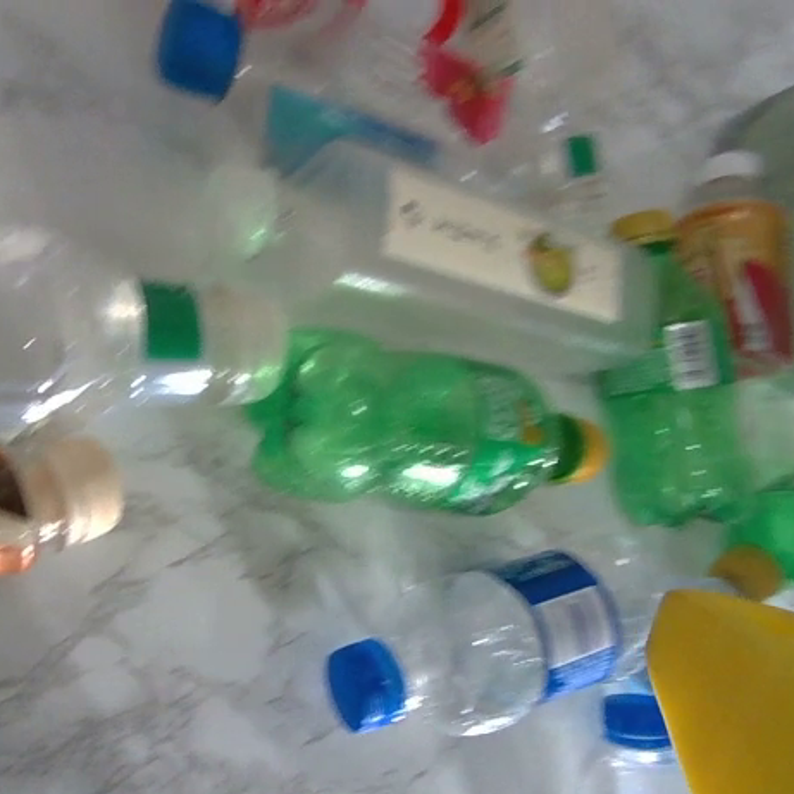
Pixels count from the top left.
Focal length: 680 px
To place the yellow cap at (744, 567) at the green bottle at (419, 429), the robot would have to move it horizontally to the left in the image.
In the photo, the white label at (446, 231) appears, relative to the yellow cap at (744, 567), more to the left.
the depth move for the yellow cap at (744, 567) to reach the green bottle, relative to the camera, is closer
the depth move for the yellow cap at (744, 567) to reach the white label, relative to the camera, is closer
